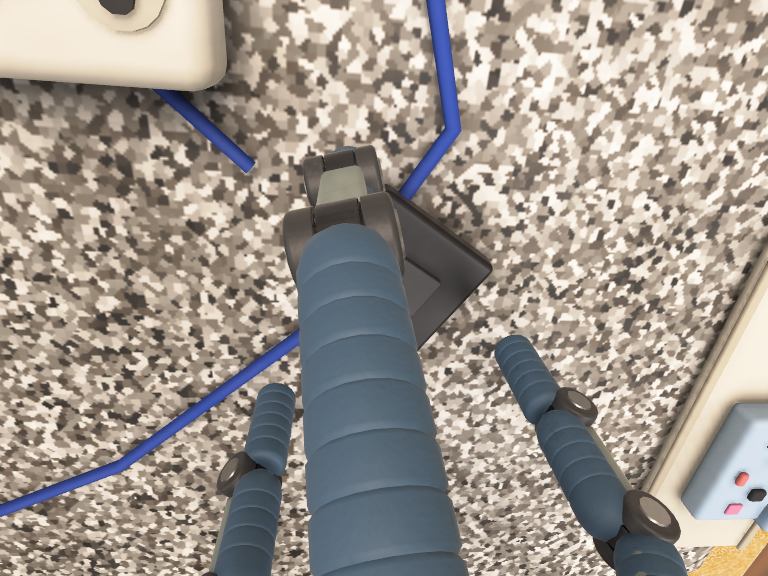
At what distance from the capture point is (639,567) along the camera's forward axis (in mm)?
110

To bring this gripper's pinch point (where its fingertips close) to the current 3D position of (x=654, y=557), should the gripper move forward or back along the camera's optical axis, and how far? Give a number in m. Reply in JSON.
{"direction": "back", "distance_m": 0.065}

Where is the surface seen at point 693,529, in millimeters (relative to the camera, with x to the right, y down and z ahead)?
(218, 170, 328)

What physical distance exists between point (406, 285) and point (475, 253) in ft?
0.110

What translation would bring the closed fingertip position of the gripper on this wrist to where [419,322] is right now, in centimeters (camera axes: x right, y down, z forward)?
(1.7, 0.2, 4.0)

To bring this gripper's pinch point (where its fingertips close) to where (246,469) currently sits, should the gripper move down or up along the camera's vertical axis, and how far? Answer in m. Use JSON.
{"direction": "down", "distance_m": 0.047}

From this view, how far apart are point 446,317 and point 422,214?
51mm

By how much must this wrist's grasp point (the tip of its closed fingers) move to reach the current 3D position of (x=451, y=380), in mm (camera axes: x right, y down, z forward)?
(37, 36, 77)

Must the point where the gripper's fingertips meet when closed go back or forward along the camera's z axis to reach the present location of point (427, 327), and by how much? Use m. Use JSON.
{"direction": "forward", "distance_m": 0.042}

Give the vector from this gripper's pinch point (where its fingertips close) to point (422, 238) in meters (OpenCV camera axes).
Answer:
(0.017, -0.035, 0.020)

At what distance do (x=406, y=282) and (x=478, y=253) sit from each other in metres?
0.036

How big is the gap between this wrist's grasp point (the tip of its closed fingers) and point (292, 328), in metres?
0.069

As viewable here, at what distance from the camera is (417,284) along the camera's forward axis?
0.200 metres

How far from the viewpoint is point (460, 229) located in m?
0.210

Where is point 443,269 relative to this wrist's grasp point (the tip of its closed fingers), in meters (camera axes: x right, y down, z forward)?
(0.026, -0.022, 0.027)

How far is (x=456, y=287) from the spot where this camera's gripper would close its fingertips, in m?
0.048

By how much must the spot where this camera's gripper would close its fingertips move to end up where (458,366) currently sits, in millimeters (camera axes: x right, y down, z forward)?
(40, 28, 72)

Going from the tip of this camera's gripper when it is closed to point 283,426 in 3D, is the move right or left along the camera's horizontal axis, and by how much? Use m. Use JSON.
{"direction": "left", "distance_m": 0.037}

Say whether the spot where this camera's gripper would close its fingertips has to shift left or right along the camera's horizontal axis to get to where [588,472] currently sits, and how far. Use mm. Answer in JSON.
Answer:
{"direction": "right", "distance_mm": 58}

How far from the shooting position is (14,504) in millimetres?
263
